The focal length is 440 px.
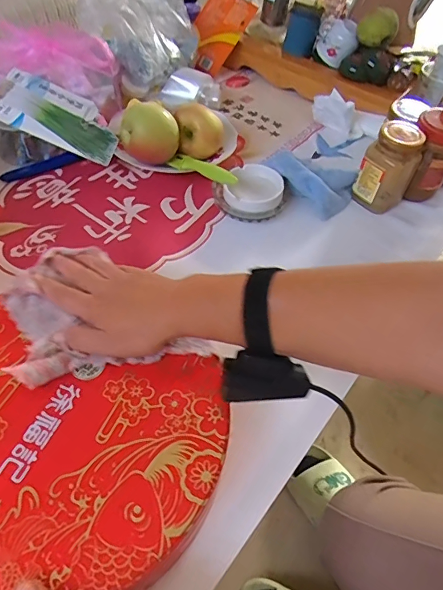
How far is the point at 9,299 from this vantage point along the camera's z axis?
15.92 inches

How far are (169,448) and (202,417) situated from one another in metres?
0.035

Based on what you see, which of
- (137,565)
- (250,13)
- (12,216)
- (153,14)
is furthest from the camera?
(250,13)

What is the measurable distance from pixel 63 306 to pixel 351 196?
1.470ft

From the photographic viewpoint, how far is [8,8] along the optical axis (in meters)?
1.155

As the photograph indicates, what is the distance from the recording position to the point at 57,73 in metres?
0.662

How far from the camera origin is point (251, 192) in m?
0.628

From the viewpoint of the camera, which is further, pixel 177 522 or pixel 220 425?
pixel 220 425

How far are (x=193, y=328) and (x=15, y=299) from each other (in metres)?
0.184

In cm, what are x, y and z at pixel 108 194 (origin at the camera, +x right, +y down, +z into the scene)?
(-16.1, -14.2, 61.8)

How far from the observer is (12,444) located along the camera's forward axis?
33.1cm

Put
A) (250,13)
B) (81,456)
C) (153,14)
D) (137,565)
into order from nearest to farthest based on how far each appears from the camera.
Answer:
(137,565)
(81,456)
(153,14)
(250,13)

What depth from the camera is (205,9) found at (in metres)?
0.854

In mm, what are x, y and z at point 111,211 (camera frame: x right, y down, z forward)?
(-150, -113, 592)

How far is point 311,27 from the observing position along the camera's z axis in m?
0.794

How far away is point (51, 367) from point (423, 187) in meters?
0.552

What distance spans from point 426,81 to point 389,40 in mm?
116

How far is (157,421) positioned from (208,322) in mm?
92

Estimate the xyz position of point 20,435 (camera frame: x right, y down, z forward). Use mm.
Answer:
(-155, 108, 336)

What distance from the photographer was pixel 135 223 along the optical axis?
1.922 feet

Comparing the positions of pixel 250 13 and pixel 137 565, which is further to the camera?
pixel 250 13

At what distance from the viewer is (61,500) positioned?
1.016 ft

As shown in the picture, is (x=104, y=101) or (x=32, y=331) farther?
(x=104, y=101)
